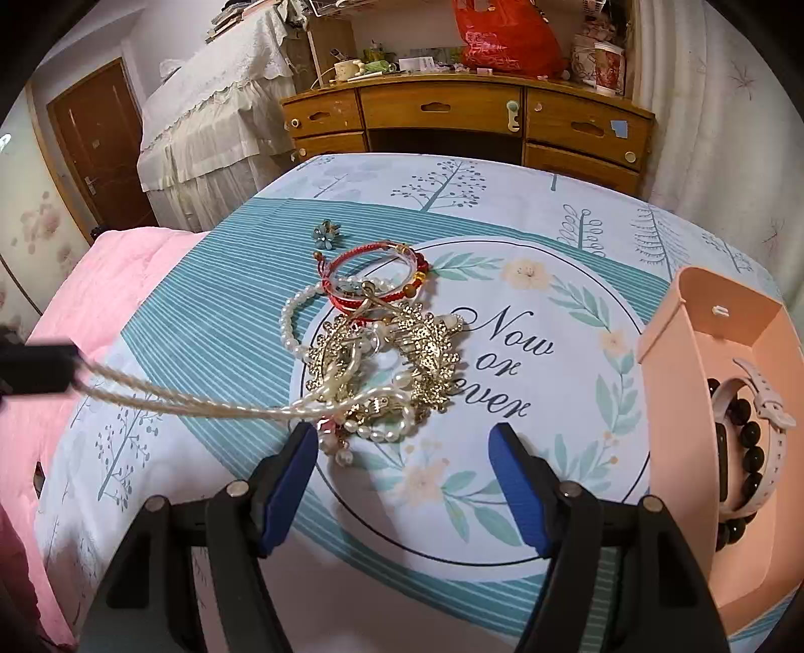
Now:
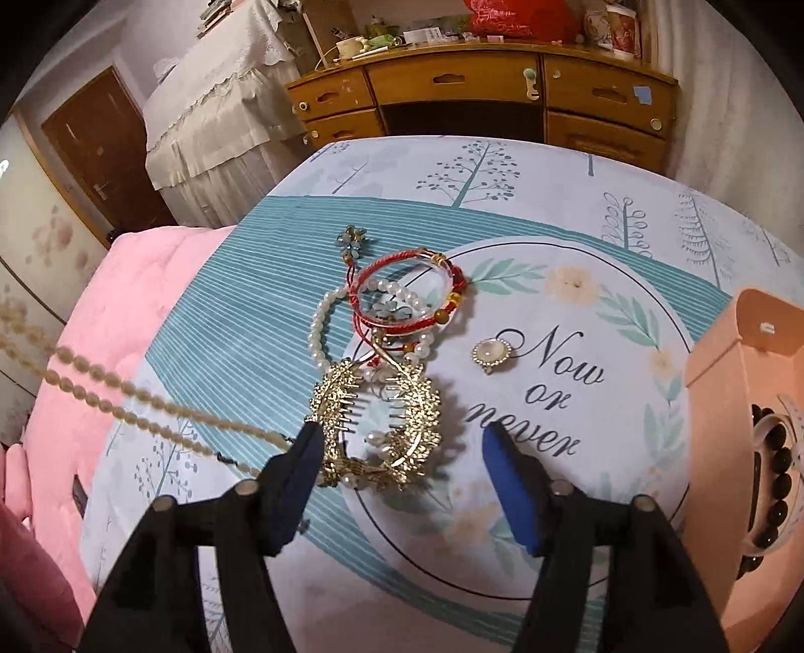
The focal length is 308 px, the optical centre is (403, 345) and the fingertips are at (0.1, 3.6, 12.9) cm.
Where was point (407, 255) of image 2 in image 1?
[376, 246]
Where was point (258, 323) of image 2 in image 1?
[234, 301]
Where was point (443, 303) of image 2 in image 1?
[410, 279]
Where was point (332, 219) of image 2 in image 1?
[312, 218]
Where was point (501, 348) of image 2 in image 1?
[454, 320]
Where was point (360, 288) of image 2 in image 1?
[331, 274]
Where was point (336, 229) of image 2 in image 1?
[314, 226]
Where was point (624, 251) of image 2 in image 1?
[578, 251]
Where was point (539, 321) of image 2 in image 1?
[492, 302]
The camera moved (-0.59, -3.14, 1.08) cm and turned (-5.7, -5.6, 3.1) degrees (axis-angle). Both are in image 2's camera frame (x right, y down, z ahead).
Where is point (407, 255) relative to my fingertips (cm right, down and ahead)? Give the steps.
Match in image 1: (376, 246)
Lens distortion: small
With the camera's turn undone = (376, 246) rotated by (5.7, 5.6, -3.1) degrees = (399, 212)
Shift in y = 212 - 255 = -43 px
Pixels from centre = 212 - 345 = -133 px
Depth = (focal length · move down - pixels from centre · move ahead) / shift = (308 · (-3.14) - (-133) · 1.08) / (-43) = (-967.12 - (-143.64)) / (-43) = -823.48 / (-43) = 19.2 cm
Right of the camera ≈ 0.3 cm
Down from the camera ≈ -5.8 cm
From the fingertips = (right, down, depth) - fingertips = (0.3, -5.8, 19.2) - (0.1, 3.6, 12.9) = (0.2, -9.4, 6.3) cm
Is that point where the fingertips would close? no
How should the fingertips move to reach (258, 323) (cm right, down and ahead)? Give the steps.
Match in image 1: (234, 301)
Lens distortion: large, but it mostly cancels out here
With the camera's turn undone = (234, 301) rotated by (5.7, 5.6, -3.1) degrees = (266, 280)
Shift in y = 280 - 323 = -43 px
Pixels from centre = 280 - 345 = -65 px
Depth = (focal length · move down - pixels from centre · move ahead) / shift = (308 · (-3.14) - (-65) · 1.08) / (-43) = (-967.12 - (-70.2)) / (-43) = -896.92 / (-43) = 20.9 cm
Right of the camera ≈ -10.7 cm
Down from the camera ≈ -1.7 cm
From the fingertips = (right, down, depth) - fingertips = (-10.7, -1.7, 20.9) - (0.1, 3.6, 12.9) = (-10.8, -5.3, 8.0) cm
Is that point where the fingertips would close? no
